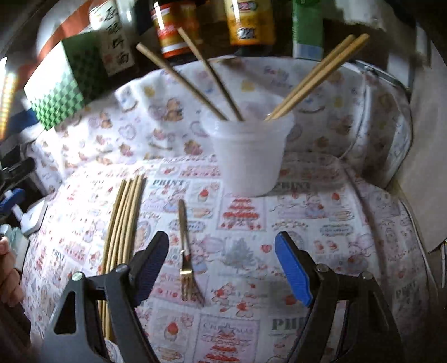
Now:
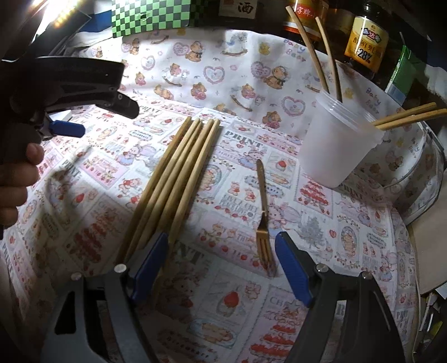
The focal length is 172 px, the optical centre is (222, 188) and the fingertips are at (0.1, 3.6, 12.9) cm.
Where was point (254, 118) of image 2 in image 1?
[177, 153]
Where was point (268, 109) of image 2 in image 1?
[184, 141]
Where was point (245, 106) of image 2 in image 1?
[165, 147]
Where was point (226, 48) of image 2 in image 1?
[123, 106]
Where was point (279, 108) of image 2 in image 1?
[191, 136]
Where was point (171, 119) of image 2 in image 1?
[112, 186]
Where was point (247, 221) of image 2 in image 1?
[173, 263]
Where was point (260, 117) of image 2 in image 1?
[182, 151]
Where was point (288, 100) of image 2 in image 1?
[194, 124]
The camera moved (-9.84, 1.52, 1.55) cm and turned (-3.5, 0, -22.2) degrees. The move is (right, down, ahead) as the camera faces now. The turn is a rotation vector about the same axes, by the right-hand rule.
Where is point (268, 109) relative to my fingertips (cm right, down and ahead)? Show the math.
Match in image 1: (184, 141)
Lens distortion: too large to triangulate
Estimated depth ≈ 24.1 cm
Right of the camera ≈ 7.3 cm
Down from the camera ≈ -12.3 cm
From the fingertips = (right, down, depth) - fingertips = (7.3, -12.3, 24.1) - (0.1, 3.6, 12.9) = (7.2, -15.9, 11.2) cm
Between the fingers? no
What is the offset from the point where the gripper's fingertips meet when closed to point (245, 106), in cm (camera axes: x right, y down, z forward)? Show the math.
Match in image 1: (165, 147)
Lens distortion: too large to triangulate
Estimated depth ≈ 25.2 cm
Right of the camera ≈ 3.8 cm
Down from the camera ≈ -13.2 cm
From the fingertips = (right, down, depth) - fingertips = (3.8, -13.2, 25.2) - (0.1, 3.6, 12.9) = (3.7, -16.8, 12.3) cm
Between the fingers? no
